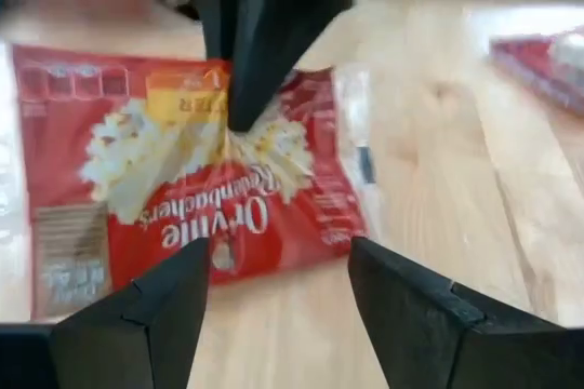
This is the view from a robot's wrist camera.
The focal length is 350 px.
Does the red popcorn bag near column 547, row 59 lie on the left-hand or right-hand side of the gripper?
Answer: Right.
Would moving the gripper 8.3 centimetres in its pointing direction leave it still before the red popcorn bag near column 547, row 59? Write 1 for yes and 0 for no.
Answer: 1
